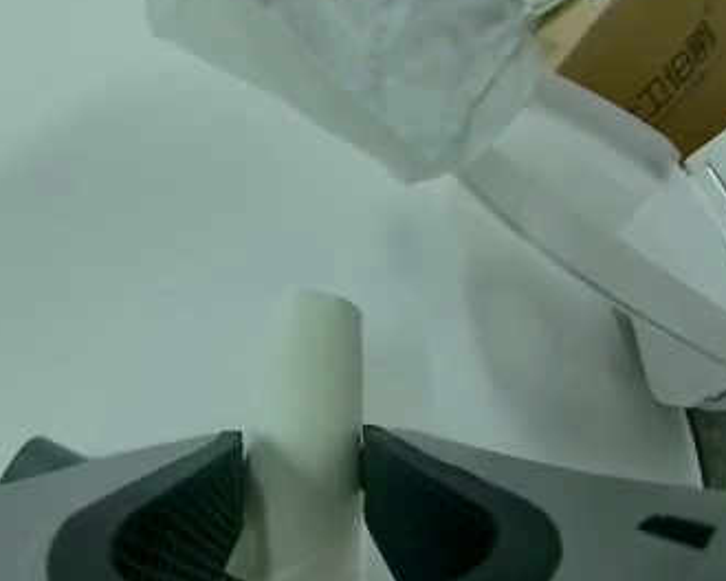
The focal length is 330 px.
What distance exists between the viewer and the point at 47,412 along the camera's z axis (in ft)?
0.397

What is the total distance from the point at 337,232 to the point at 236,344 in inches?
6.22

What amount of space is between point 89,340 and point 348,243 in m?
0.235

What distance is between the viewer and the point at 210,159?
0.928 ft

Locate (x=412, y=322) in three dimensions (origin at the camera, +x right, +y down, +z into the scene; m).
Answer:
(0.046, 0.029, 0.311)

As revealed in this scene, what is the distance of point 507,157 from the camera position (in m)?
0.372

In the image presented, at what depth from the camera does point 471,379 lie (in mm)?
314

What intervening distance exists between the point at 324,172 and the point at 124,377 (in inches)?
11.24

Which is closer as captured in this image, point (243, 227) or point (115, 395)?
point (115, 395)

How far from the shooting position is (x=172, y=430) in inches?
6.25

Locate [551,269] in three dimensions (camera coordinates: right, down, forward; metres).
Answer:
(0.231, -0.023, 0.396)

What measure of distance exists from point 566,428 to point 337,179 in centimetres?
37.7

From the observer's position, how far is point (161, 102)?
29.0cm

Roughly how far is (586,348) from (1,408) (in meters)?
0.548

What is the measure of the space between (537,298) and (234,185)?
363mm

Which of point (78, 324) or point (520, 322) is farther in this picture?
point (520, 322)

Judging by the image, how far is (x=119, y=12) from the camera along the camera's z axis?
353mm

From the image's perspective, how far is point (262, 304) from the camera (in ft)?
0.768

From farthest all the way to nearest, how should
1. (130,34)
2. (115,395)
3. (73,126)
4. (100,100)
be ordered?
(130,34) → (100,100) → (73,126) → (115,395)

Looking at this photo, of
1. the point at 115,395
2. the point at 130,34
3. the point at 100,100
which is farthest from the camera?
the point at 130,34

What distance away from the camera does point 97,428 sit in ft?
0.442

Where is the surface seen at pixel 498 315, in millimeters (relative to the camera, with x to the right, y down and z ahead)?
(151, 29, 370)
